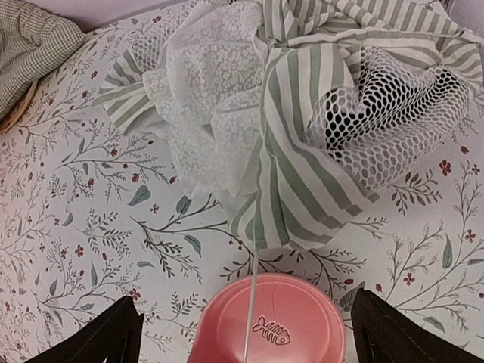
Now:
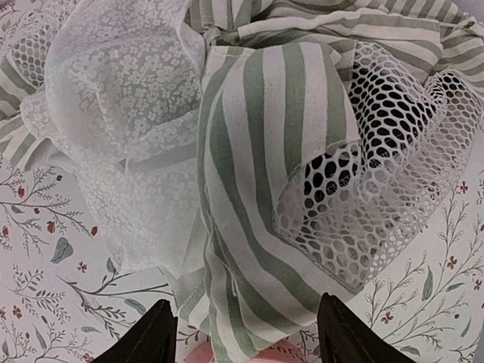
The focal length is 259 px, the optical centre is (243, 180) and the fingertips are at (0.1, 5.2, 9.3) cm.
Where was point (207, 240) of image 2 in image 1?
[262, 145]
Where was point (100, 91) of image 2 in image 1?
[203, 68]
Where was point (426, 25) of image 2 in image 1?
[420, 36]
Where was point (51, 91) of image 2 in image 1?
[171, 64]
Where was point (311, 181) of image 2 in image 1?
[324, 107]
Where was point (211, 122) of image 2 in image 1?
[269, 77]
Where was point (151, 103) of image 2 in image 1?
[232, 85]
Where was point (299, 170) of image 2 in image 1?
[318, 103]
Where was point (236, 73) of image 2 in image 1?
[283, 57]
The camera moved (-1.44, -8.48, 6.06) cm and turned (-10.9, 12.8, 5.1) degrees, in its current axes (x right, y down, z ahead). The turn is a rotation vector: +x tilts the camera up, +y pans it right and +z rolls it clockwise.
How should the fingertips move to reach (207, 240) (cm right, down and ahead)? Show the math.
In image 1: (262, 145)
Lens distortion: small
Corrected for the turn = (262, 145) rotated by (10.9, -12.8, -5.1) degrees = (198, 93)
Shift in y = 93 - 240 = -147 px
Pixels from centre = 93 - 180 = -87 px
Depth = (focal length * move down - pixels from centre * move ahead) / shift = (259 * (-8.48) - (-87) * 6.06) / (-147) = (-2196.32 - (-527.22)) / (-147) = -1669.1 / (-147) = 11.4 cm
Right of the camera ≈ -1.6 cm
Down from the camera ≈ 2.8 cm
From the fingertips = (right, down, depth) - fingertips = (-1.6, 2.8, 11.4) - (0.1, 5.2, 9.3) = (-1.7, -2.4, 2.1) cm
Is that point where the fingertips would close? no
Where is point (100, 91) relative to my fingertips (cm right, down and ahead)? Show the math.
In image 1: (203, 68)
Lens distortion: noticeable, but triangulation still works here
Corrected for the turn = (203, 68) rotated by (10.9, -12.8, -5.1) degrees = (117, 0)
Shift in y = 0 - 91 = -91 px
Pixels from centre = 0 - 180 = -180 px
Depth = (focal length * move down - pixels from centre * move ahead) / shift = (259 * (-8.48) - (-180) * 6.06) / (-91) = (-2196.32 - (-1090.8)) / (-91) = -1105.52 / (-91) = 12.1 cm
Right of the camera ≈ -7.8 cm
Down from the camera ≈ -4.9 cm
From the fingertips = (right, down, depth) - fingertips = (-7.8, -4.9, 12.1) - (0.1, 5.2, 9.3) = (-7.9, -10.1, 2.8) cm
Is that point where the fingertips would close? no
